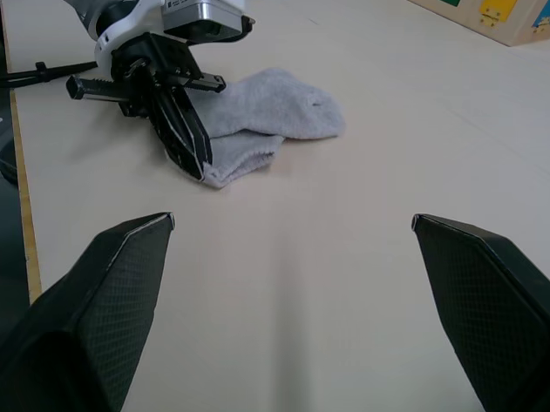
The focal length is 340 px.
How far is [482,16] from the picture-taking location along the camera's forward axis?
0.534m

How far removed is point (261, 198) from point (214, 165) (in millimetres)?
46

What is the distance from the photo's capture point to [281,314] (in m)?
0.180

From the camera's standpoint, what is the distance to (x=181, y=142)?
239 mm

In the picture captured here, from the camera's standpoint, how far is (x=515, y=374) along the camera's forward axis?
0.061 metres

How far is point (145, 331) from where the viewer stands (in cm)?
7.9

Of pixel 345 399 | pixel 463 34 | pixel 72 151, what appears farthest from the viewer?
pixel 463 34

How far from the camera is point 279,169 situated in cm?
26.0

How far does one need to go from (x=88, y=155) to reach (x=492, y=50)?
1.800 feet

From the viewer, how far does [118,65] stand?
0.804ft

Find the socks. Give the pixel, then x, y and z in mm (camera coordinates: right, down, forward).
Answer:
(257, 118), at (-15, -75, 294)

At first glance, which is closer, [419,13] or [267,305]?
[267,305]

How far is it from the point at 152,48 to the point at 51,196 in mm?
121

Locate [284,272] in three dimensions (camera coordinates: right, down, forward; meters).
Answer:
(0.006, 0.038, 0.198)

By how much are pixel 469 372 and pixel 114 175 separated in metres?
0.239

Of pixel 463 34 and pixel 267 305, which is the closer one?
pixel 267 305

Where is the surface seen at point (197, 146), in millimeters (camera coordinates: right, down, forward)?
(-55, -42, 244)

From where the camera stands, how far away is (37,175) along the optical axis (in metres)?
0.241
